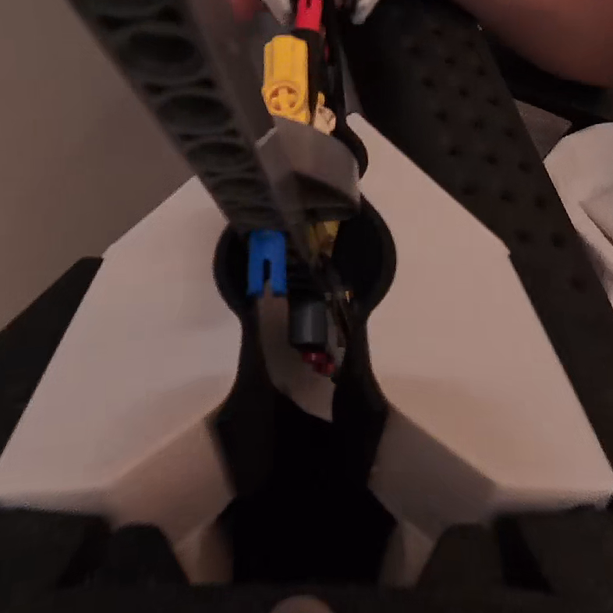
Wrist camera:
1. Camera distance of the spot at pixel (x=578, y=47) in centimeters? Just the number.
38.9
2. the depth at the spot at pixel (x=269, y=99) in centimeters? Just the number.
9.6
3. How do the spot at pixel (x=345, y=535) and the spot at pixel (x=366, y=354) compare, which is closer to the camera?
spot at pixel (x=366, y=354)
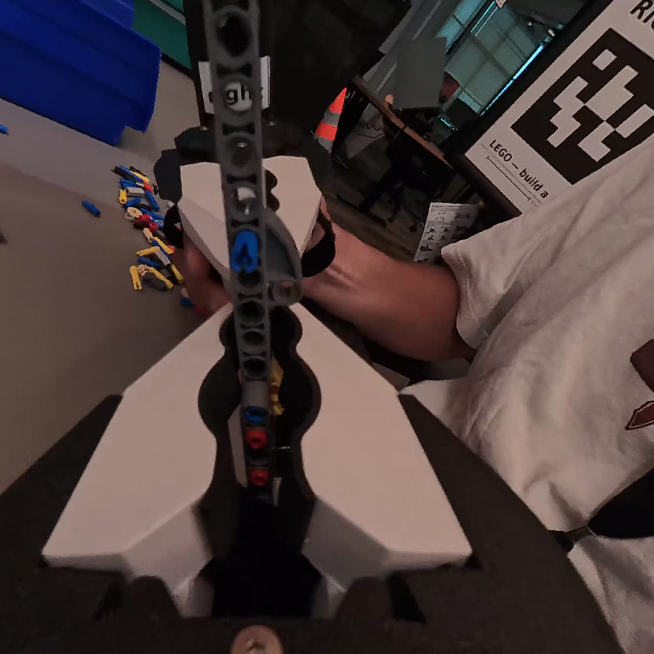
4. Camera distance of the spot at pixel (x=345, y=81) in centimeters? Just the number.
114.1
5. the depth at the spot at pixel (x=37, y=572) in centimeters? Just the number.
5.3
6. How do the spot at pixel (x=340, y=138) and the spot at pixel (x=493, y=497) compare, which is closer to the camera?
spot at pixel (x=493, y=497)
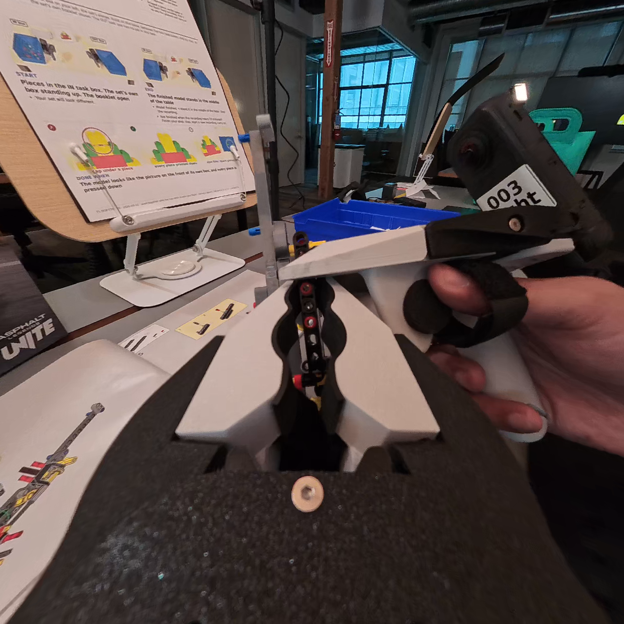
7. Camera distance of the spot at pixel (x=7, y=526) in centimeters? Just the number.
17.7
8. the depth at the spot at pixel (x=86, y=229) in centimeters? Just the number.
31.4
9. How do the spot at pixel (x=339, y=136) and the spot at pixel (x=465, y=166) compare, which is closer to the camera?
spot at pixel (x=465, y=166)
